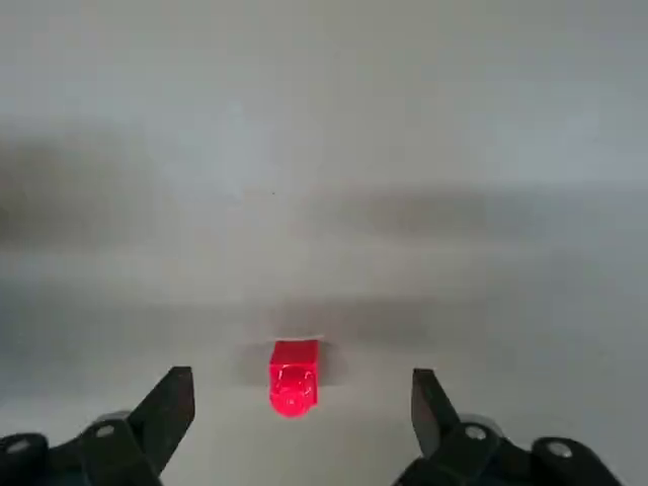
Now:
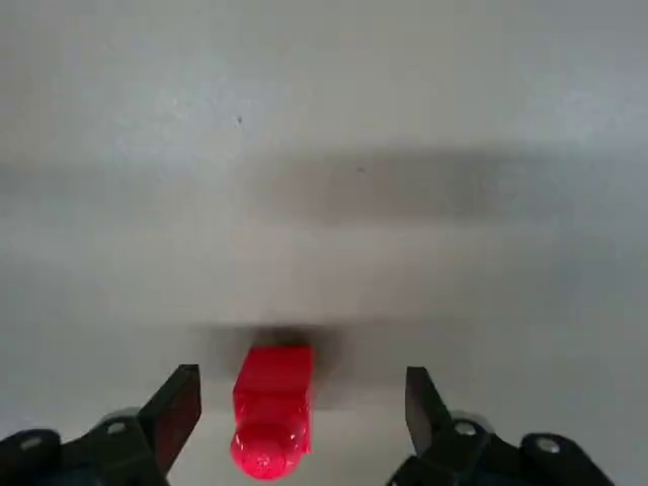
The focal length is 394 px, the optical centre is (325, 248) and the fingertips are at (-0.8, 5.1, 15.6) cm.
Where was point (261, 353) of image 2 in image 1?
[284, 344]
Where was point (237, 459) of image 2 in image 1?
[275, 402]
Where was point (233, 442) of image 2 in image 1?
[272, 392]
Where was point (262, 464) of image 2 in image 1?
[289, 403]
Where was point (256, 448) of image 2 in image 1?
[288, 392]
